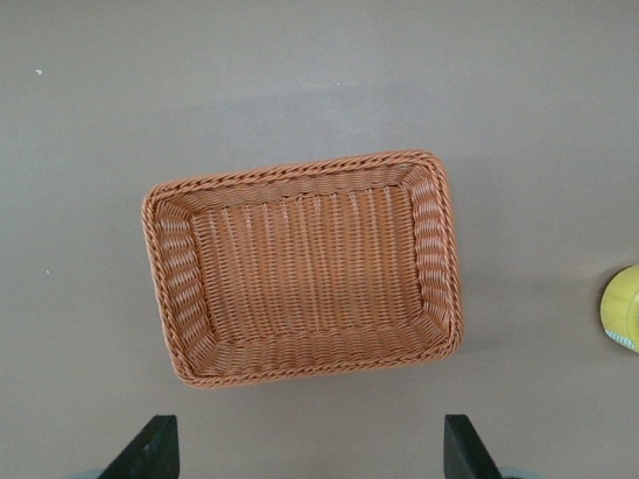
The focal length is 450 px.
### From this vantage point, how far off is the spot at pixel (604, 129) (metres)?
0.536 m

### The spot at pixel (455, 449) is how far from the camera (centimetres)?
12.9 cm

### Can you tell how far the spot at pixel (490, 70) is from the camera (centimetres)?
53.2 cm

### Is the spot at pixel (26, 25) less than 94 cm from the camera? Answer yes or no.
Yes

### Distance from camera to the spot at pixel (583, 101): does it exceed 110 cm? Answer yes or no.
No

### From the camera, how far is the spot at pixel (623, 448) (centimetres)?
58.5 cm

